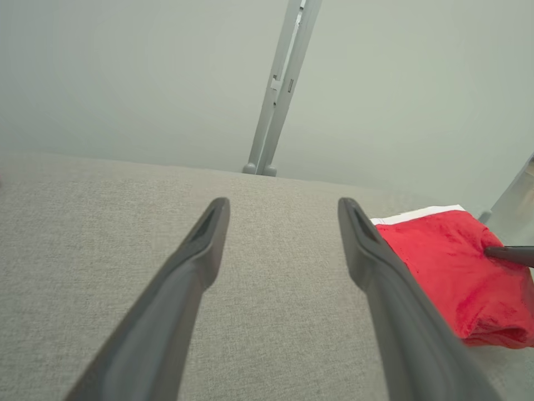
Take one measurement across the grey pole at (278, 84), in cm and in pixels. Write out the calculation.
Real size ≈ 7.6 cm
Endpoints: (268, 82), (295, 89)
Apparent size = sqrt((295 - 268)^2 + (89 - 82)^2) = 28 px
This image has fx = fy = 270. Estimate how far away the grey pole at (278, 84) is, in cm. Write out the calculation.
Distance = focal length * real size / apparent size = 270 * 7.6 / 28 = 73.3 cm
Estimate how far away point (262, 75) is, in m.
0.69
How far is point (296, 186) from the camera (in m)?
0.50
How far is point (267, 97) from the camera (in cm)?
72.7
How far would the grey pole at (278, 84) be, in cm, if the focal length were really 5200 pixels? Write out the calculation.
Distance = focal length * real size / apparent size = 5200 * 7.6 / 28 = 1411.4 cm
